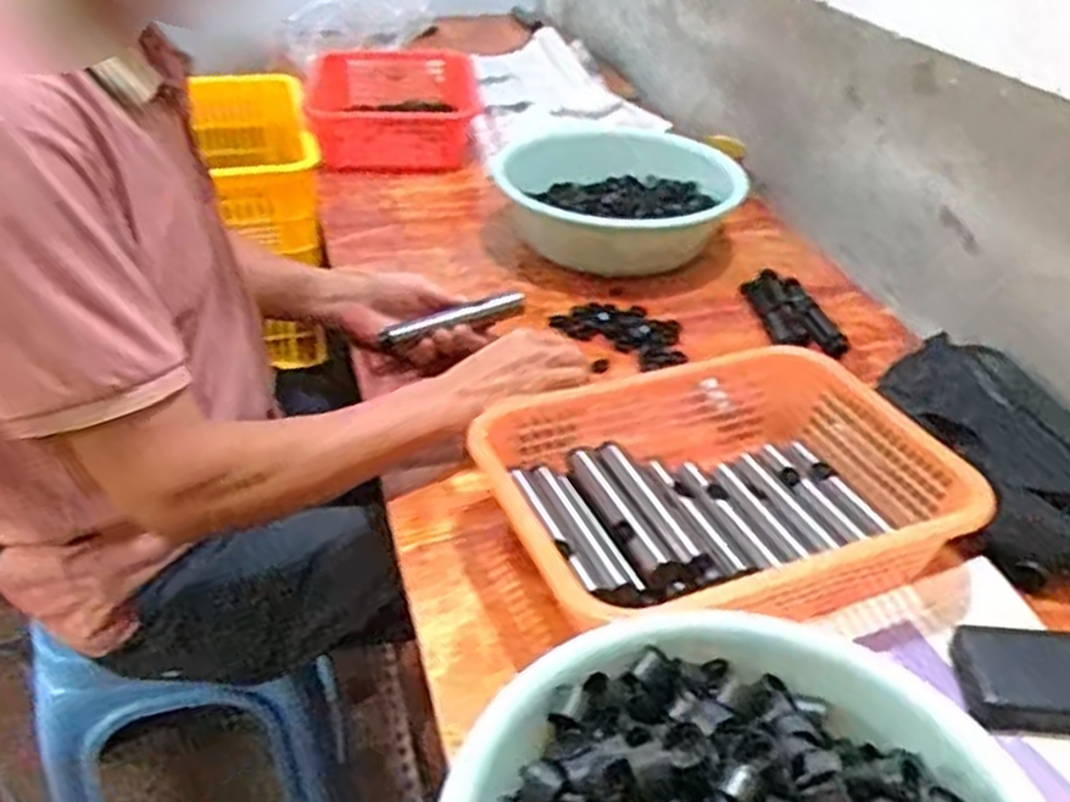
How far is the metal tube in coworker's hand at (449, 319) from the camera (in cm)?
96.4
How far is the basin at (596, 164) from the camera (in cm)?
123.6
